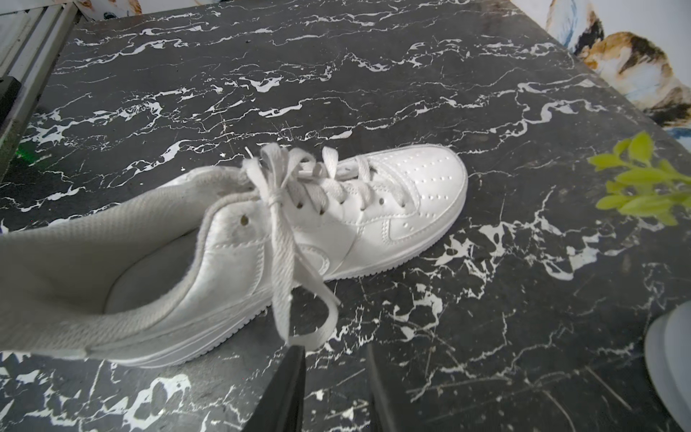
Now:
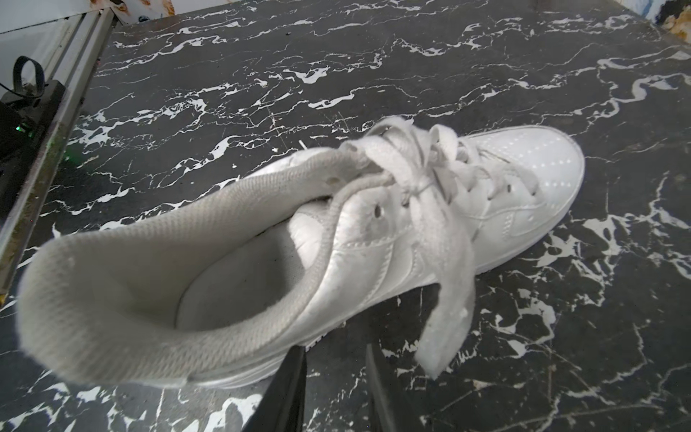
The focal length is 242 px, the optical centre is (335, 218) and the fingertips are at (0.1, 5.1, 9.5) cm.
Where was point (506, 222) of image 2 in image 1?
[383, 228]
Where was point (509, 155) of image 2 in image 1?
[397, 172]
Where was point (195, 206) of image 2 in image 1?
[111, 211]
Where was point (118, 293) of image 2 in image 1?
[39, 286]
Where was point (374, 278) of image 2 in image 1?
[252, 273]
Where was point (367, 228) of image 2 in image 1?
[233, 234]
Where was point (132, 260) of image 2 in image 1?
[49, 257]
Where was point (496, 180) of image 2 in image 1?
[363, 195]
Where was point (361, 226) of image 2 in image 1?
[227, 232]
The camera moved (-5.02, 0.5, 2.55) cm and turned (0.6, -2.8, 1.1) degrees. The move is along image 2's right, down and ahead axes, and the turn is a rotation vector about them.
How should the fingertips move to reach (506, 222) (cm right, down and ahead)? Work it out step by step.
Match in image 1: (383, 228)
Lens distortion: small
With the camera's turn undone = (383, 228) rotated by (-0.6, 2.8, -1.1) degrees = (396, 230)
Parallax in x = 396 - 506 = -110 px
Pixels from centre = 396 - 335 = 61 px
Depth = (focal length × move right - pixels from centre × move ahead) / parallax = (242 × (-5.02) - 61 × 2.55) / (-110) = (-1214.84 - 155.55) / (-110) = -1370.39 / (-110) = 12.5 cm
Right of the camera = (x - centre x) × depth / focal length = (506 - 335) × 12.5 / 242 = 8.8 cm
Down from the camera = (y - centre y) × depth / focal length = (222 - 218) × 12.5 / 242 = 0.2 cm
Offset = (right, down, depth) - fingertips = (8.8, 0.2, 12.5) - (0.1, 5.1, 9.5) = (8.7, -4.9, 3.0) cm
Between the fingers? no
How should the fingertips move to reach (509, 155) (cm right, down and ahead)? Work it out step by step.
Match in image 1: (397, 172)
Lens distortion: small
With the camera's turn undone = (397, 172) rotated by (-0.6, 2.8, -1.1) degrees = (409, 173)
Parallax in x = 409 - 509 = -100 px
Pixels from centre = 409 - 335 = 74 px
Depth = (focal length × move right - pixels from centre × move ahead) / parallax = (242 × (-5.02) - 74 × 2.55) / (-100) = (-1214.84 - 188.7) / (-100) = -1403.54 / (-100) = 14.0 cm
Right of the camera ≈ 10.1 cm
Down from the camera ≈ -3.4 cm
Offset = (right, down, depth) - fingertips = (10.1, -3.4, 14.0) - (0.1, 5.1, 9.5) = (10.0, -8.5, 4.5) cm
Between the fingers? no
